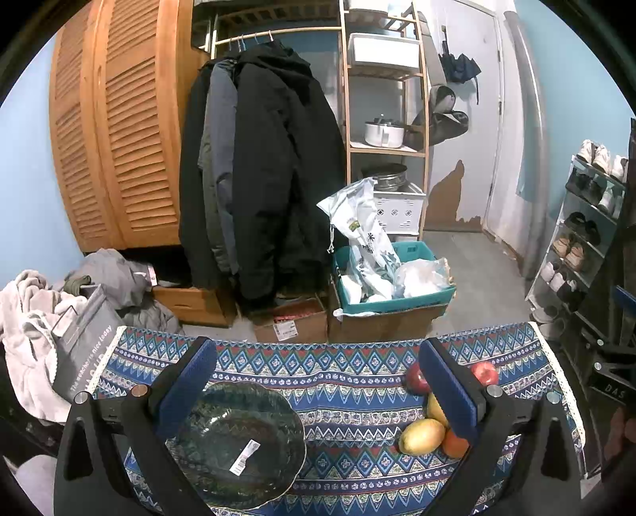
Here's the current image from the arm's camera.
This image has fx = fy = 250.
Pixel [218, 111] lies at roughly 509 mm from the camera.
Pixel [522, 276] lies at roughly 1222 mm from the camera.
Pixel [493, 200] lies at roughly 1534 mm from the camera.
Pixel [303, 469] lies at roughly 285 mm from the camera.
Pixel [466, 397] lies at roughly 63 mm from the camera.
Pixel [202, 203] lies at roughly 610 mm from the camera.
